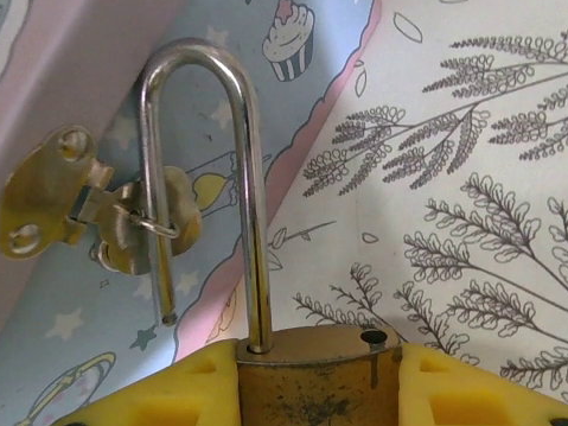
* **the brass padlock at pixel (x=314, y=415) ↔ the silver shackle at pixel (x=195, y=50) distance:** 2.5 inches
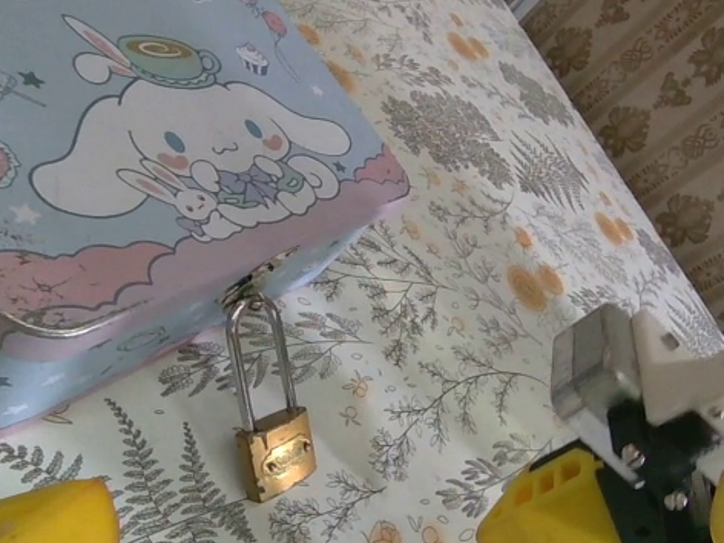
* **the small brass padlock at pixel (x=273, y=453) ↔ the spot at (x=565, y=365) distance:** 4.3 inches
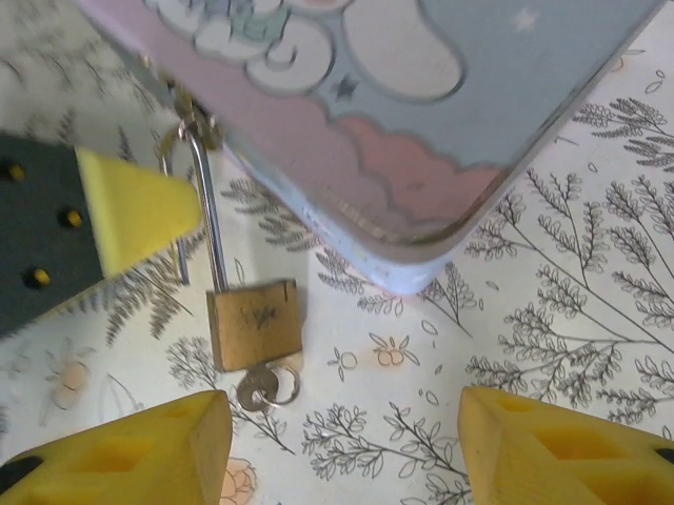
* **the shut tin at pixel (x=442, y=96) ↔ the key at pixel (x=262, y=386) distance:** 4.4 inches
